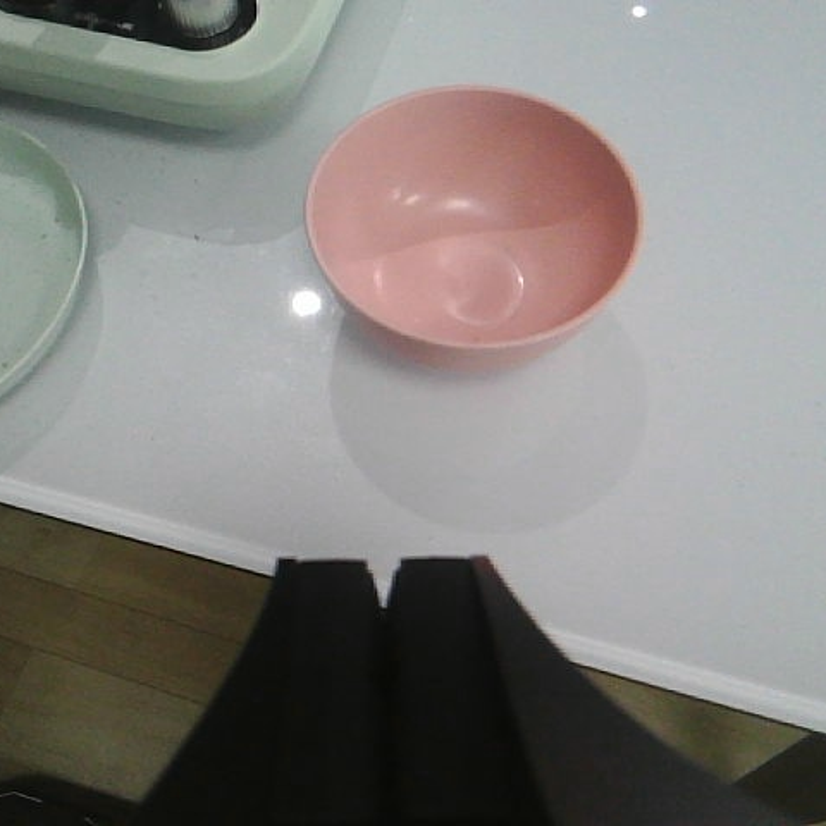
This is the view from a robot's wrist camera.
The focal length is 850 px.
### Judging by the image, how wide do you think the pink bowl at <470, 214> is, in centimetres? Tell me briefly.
The breadth of the pink bowl at <470, 214> is about 12.8 centimetres.

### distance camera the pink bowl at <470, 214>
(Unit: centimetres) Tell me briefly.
The camera is separated from the pink bowl at <470, 214> by 39.0 centimetres.

